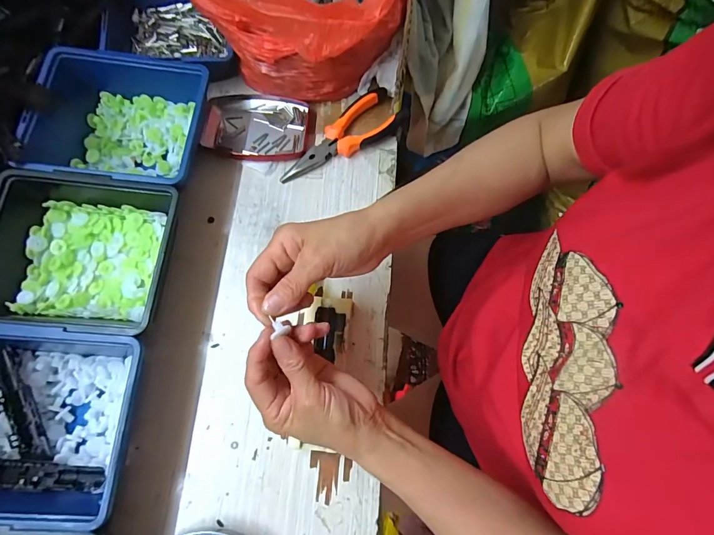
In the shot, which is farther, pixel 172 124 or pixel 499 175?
pixel 172 124

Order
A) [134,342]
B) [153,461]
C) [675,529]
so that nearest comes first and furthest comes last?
[675,529] → [134,342] → [153,461]

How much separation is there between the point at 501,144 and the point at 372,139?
159mm

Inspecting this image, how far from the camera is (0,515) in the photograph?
0.941ft

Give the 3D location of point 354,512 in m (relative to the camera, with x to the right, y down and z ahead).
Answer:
(-0.003, 0.219, 0.340)

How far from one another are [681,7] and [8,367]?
776 millimetres

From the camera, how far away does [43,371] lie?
0.361 metres

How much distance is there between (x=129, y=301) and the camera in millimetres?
375

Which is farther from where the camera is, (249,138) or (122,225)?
(249,138)

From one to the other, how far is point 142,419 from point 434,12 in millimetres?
592

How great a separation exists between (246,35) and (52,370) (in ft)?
1.255

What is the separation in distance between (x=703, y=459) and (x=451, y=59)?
509 millimetres

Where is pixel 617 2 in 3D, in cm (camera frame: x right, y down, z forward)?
(35.4, -36.1, 51.9)

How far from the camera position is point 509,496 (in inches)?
11.75

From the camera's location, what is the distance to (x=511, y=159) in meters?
0.326

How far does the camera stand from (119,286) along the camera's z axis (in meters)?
0.381

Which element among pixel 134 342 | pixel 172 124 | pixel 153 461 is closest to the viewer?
pixel 134 342

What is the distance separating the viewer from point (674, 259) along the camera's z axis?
20.3 centimetres

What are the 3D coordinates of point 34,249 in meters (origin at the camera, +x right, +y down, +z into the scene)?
(-0.316, -0.017, 0.374)

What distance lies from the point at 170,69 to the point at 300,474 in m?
0.438

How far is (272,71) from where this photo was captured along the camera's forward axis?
42.3 centimetres

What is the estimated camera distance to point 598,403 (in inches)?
8.90

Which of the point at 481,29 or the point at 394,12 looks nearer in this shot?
the point at 394,12
